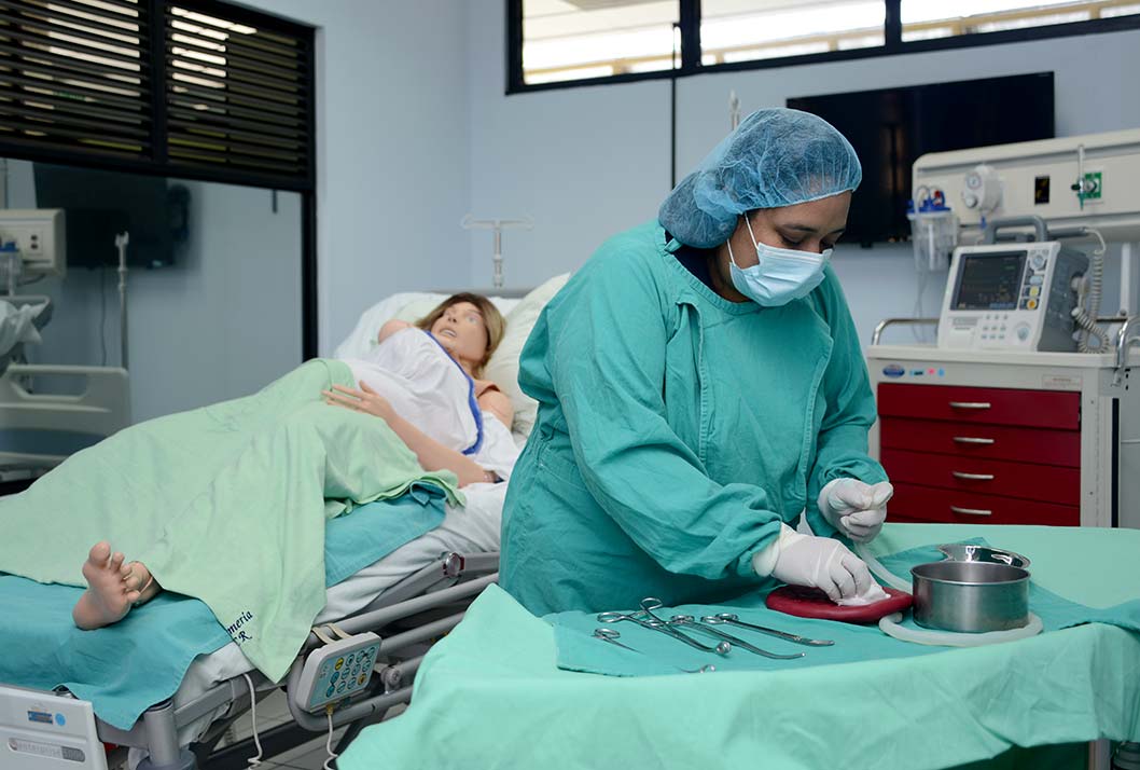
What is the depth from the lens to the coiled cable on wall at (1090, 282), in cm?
304.1
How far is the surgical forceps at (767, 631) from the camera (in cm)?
112.6
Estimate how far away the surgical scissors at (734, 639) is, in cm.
110.2
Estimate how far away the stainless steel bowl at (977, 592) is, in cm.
110.7
